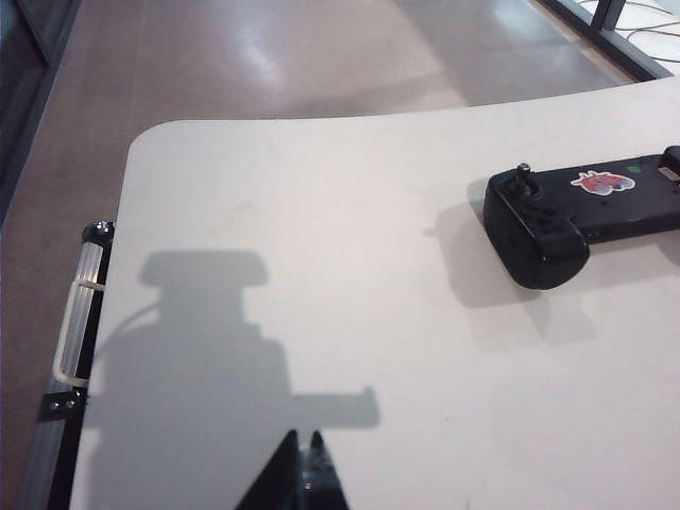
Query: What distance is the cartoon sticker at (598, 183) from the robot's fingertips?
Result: ~15.3 inches.
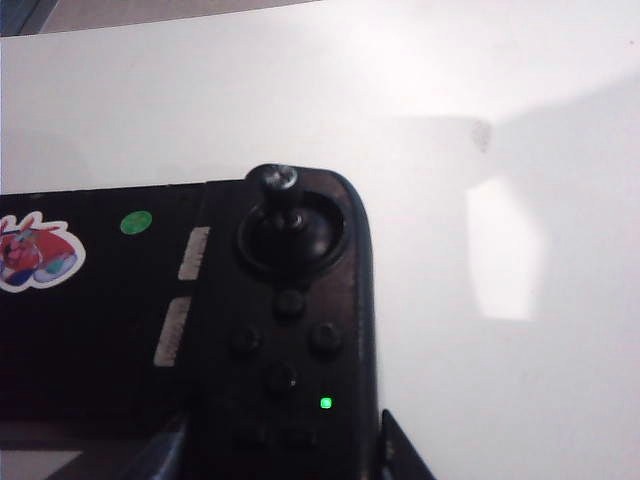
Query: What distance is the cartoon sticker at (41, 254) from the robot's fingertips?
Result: ~3.8 inches.
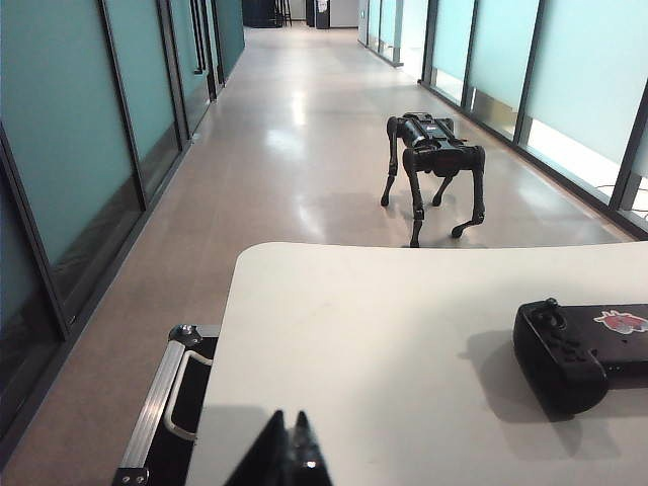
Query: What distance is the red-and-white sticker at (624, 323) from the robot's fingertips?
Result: ~17.2 inches.
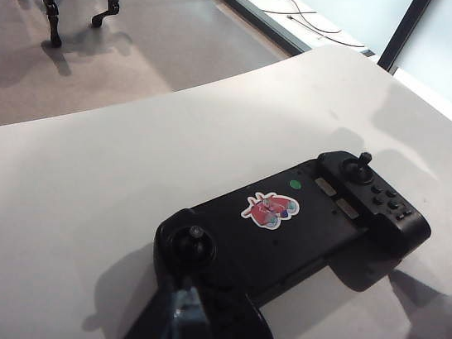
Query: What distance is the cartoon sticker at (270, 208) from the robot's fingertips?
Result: ~8.6 inches.
